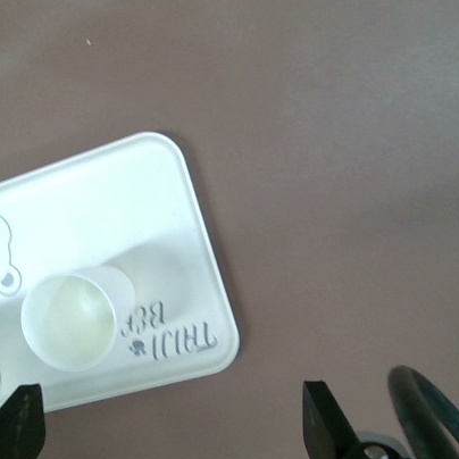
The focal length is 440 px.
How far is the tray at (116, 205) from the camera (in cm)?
41.9
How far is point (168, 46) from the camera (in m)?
0.382
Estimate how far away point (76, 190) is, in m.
0.406
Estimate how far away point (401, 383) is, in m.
0.122
